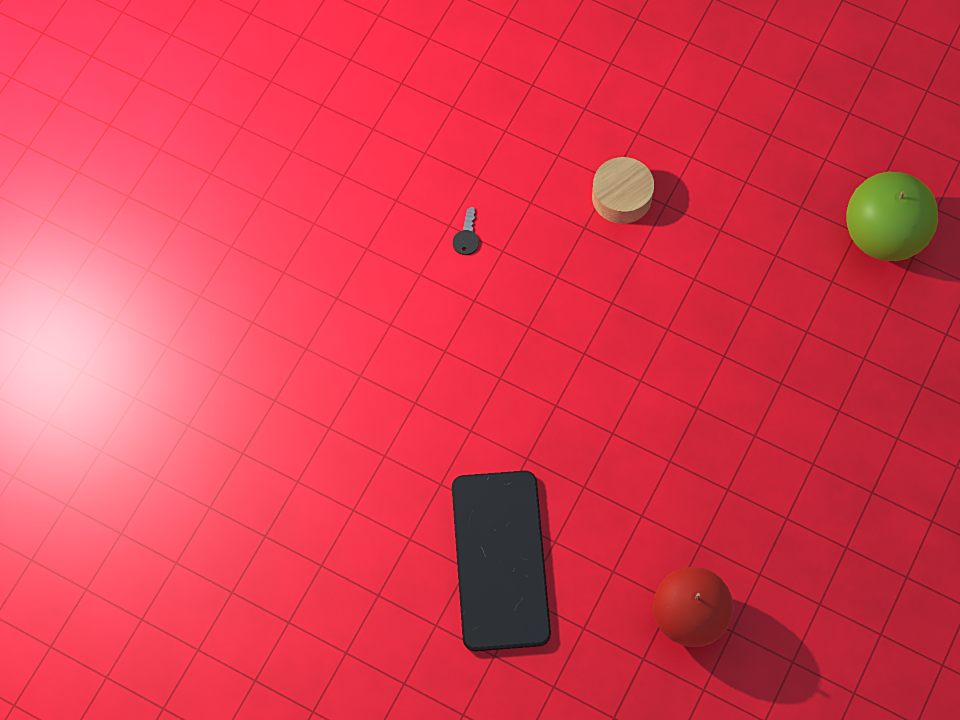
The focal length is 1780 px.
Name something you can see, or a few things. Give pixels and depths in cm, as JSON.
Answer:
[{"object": "cylinder", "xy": [622, 190], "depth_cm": 155.2}, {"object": "key", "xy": [466, 236], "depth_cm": 156.1}]

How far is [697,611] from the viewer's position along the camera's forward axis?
4.530 ft

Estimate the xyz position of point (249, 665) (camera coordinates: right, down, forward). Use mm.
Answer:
(-185, 245, 1427)

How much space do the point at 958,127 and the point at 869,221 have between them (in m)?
0.169

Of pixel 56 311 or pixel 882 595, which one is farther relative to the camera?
pixel 56 311

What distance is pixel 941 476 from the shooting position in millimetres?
1478

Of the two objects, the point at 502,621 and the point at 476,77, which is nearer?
the point at 502,621

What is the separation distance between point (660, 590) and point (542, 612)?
0.099 metres

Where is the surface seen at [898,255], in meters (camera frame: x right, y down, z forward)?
(0.355, -0.089, 1.511)

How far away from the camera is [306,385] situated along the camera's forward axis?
151.4 cm

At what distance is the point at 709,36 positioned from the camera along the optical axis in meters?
1.636

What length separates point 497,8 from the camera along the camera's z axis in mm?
1650

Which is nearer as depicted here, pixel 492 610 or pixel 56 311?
pixel 492 610

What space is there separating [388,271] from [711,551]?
369mm

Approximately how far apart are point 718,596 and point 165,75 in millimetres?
692

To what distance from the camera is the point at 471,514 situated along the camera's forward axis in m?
1.462

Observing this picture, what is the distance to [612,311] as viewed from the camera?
60.49 inches

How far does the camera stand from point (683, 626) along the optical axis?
138.4 cm
